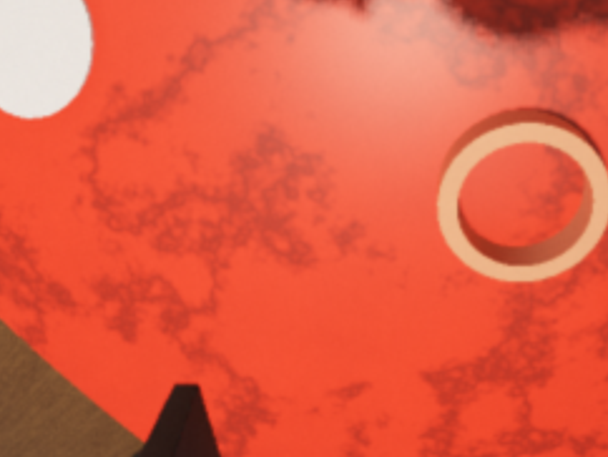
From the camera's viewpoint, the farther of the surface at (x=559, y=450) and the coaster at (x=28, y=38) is the surface at (x=559, y=450).
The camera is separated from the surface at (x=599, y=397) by 39.3 centimetres.
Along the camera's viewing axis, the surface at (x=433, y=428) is 43.2 centimetres out.
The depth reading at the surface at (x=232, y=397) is 45.1 centimetres.
